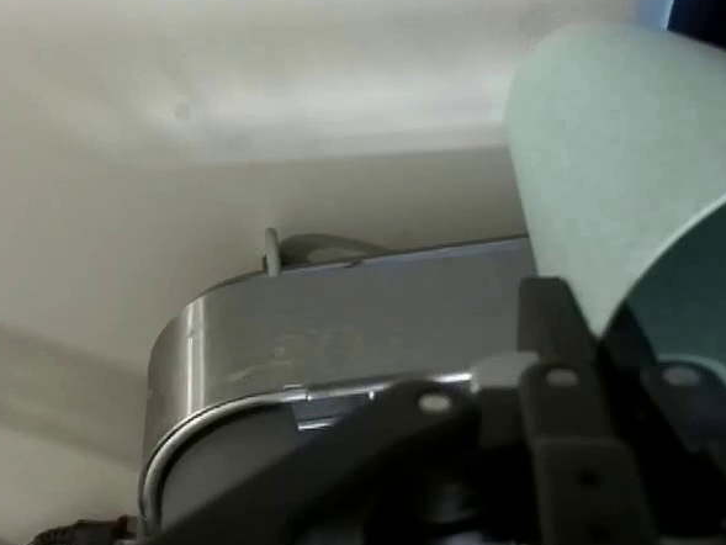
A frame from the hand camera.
Out of the point at (x=542, y=536) and the point at (x=26, y=96), which one is the farther away?
Answer: The point at (x=26, y=96)
depth from camera for the dish rack seen at (x=342, y=316)
Answer: 0.318 metres
Determine whether the point at (x=180, y=449) is positioned farther from the camera than the point at (x=486, y=151).
Answer: No
Is the distance from the camera to the point at (x=448, y=212) greater than the distance to the point at (x=720, y=111)?
Answer: Yes
